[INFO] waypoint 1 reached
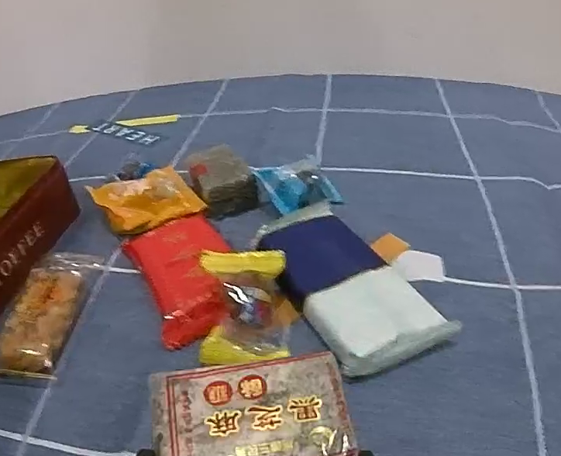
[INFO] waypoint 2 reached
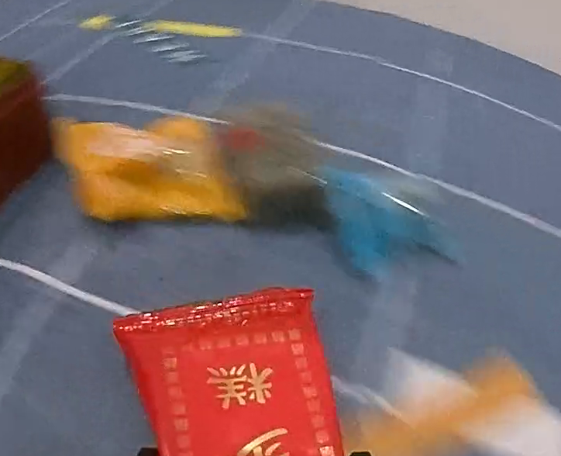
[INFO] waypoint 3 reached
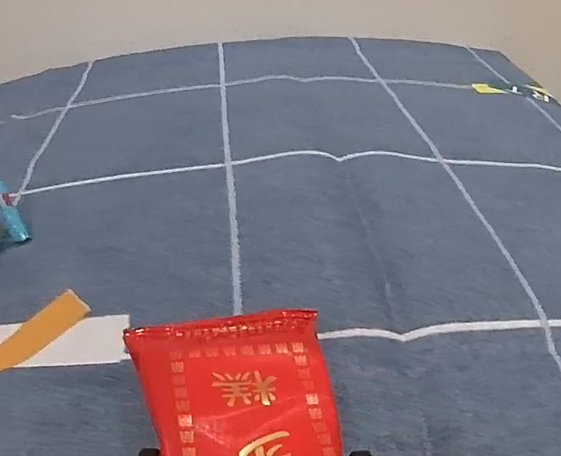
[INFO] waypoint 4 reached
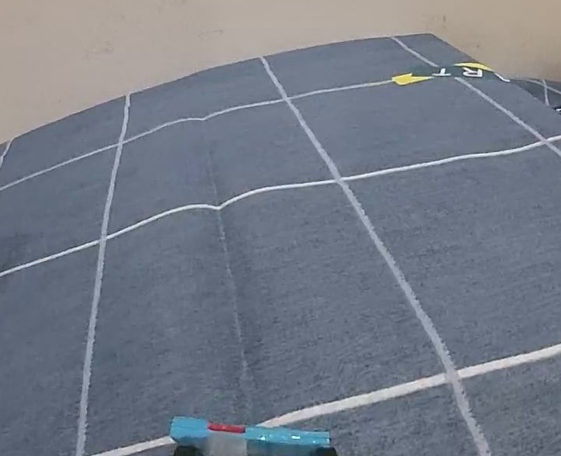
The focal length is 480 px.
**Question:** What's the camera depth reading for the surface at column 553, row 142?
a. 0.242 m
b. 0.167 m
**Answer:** a.

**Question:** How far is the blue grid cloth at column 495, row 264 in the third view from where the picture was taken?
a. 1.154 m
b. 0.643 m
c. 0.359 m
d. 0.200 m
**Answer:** d.

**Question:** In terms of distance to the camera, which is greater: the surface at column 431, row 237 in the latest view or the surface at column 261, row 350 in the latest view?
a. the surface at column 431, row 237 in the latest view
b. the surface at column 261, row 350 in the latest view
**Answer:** a.

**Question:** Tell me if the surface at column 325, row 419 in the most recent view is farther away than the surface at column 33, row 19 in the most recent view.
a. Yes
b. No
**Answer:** b.

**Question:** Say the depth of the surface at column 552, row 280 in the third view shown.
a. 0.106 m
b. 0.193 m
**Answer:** b.

